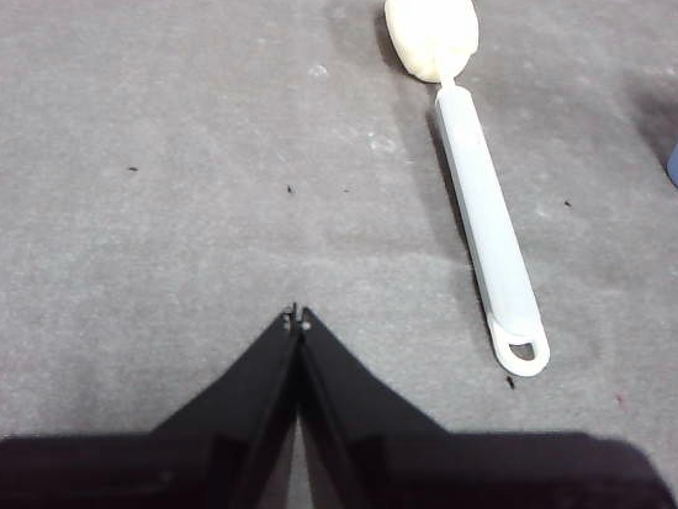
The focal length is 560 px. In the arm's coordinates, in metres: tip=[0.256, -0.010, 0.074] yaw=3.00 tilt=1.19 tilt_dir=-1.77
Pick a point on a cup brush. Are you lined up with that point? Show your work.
Cup brush: pixel (483, 202)
Spot straight below the gripper: (262, 452)
Gap right in the picture ≈ 0.094 m
Gap up in the picture ≈ 0.113 m
Picture right, in the arm's axes = (cos(yaw), sin(yaw)) = (cos(3.00), sin(3.00)) = (-0.990, 0.141)
Picture up, in the arm's axes = (-sin(yaw), cos(yaw)) = (-0.141, -0.990)
Move = gap right × picture right + gap up × picture up = 0.094 × (-0.990, 0.141) + 0.113 × (-0.141, -0.990) = (-0.109, -0.099) m
New position = tip + move = (0.256, -0.010) + (-0.109, -0.099) = (0.147, -0.109) m
Distance to move = √((-0.109)² + (-0.099)²) = 0.147 m
Lined up (within 0.02 m)? 0.147 ≥ 0.02, so no
